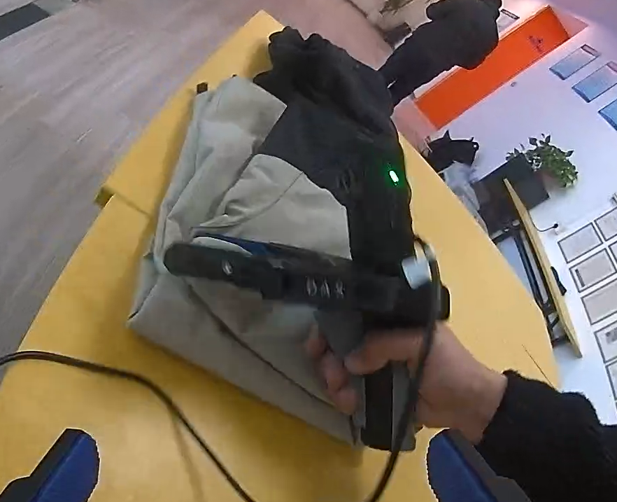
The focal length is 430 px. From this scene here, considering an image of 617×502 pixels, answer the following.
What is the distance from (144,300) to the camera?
31.1 centimetres

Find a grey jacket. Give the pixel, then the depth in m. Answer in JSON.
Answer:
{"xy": [255, 187], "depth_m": 0.408}

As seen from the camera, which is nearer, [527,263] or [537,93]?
[527,263]

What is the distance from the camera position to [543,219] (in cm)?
289.8

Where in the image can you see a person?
[459,34]

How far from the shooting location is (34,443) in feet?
0.696

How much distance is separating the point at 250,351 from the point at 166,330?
7.3cm

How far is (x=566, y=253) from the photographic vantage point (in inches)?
102.68

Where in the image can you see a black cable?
(172, 404)

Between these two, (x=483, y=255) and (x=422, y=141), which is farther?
(x=422, y=141)

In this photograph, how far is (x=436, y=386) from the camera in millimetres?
317

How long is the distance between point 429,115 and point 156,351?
507.6 centimetres

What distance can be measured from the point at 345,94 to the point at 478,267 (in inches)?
24.86

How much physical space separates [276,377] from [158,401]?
0.106 m

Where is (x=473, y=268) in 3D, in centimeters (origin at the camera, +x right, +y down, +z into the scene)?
(42.9, 3.5, 105.5)

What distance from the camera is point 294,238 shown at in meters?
0.399

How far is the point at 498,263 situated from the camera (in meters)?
1.300

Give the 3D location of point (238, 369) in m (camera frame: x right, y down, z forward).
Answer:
(-0.057, 0.097, 0.339)

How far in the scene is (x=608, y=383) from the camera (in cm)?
191.7

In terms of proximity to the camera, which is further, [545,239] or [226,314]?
[545,239]
